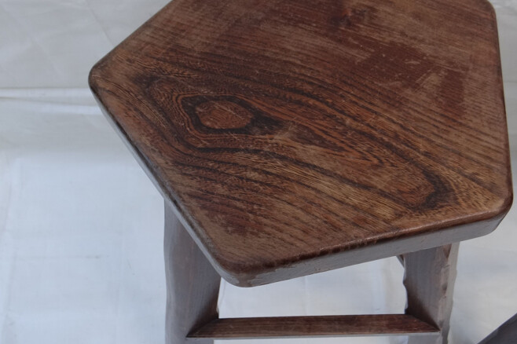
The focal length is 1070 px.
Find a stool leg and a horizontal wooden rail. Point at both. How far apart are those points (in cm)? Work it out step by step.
Stool leg: at (187, 289), depth ≈ 92.2 cm
Horizontal wooden rail: at (313, 327), depth ≈ 96.9 cm
Offset in the image plane ≈ 11.6 cm
Depth offset = 96.9 − 92.2 = 4.7 cm
Total distance = √(offset in the image plane² + depth offset²) = √(11.6² + 4.7²) = 12.5 cm
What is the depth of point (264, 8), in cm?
86.2
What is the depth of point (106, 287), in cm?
118.3
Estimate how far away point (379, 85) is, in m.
0.81
